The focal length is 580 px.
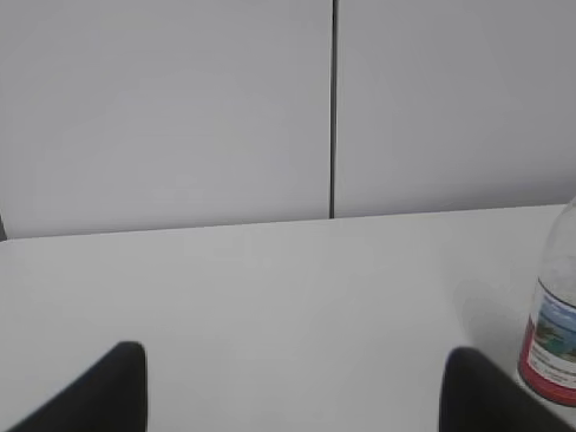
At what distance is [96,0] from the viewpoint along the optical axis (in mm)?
583

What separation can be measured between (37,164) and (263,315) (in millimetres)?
319

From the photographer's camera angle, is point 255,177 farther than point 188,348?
Yes

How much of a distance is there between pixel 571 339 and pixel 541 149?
393mm

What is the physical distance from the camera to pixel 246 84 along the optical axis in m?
0.64

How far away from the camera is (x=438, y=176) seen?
0.73m

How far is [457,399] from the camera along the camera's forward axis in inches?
4.40

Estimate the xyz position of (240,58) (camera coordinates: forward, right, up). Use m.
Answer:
(0.625, -0.051, 0.169)

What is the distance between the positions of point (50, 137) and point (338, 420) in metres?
0.44

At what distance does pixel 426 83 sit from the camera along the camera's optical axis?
2.174ft

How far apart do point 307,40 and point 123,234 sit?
0.32 metres

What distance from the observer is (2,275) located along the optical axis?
2.112ft

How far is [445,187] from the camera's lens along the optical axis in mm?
738

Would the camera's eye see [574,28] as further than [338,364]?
Yes

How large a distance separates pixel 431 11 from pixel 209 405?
0.46 metres

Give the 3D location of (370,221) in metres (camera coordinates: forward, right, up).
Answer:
(0.714, 0.101, -0.007)

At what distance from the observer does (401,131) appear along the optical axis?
2.263 ft

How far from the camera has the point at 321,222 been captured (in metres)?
0.72

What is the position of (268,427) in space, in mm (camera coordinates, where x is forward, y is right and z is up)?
(445, -15, -162)

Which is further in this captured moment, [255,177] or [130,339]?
[255,177]

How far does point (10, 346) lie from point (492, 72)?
579mm
